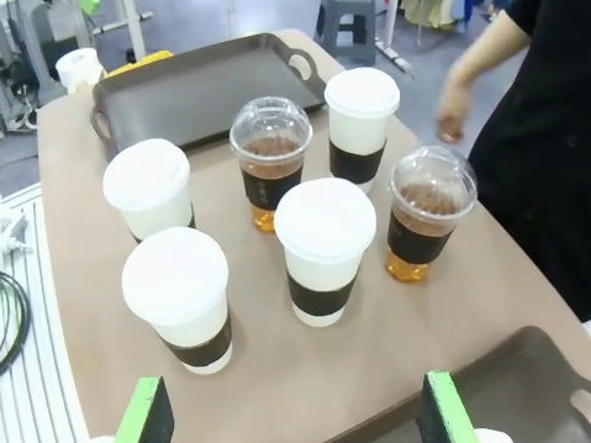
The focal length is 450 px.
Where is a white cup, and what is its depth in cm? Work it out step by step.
Position in the image: (325, 249)
Edges: (284, 252), (364, 252)
Apparent size = 364 - 284 = 80 px
Physical size ≈ 7.0 cm
Distance = focal length · physical size / apparent size = 450 · 7.0 / 80 = 39.4 cm
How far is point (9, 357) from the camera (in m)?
0.606
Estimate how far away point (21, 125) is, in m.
2.095
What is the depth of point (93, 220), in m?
0.595
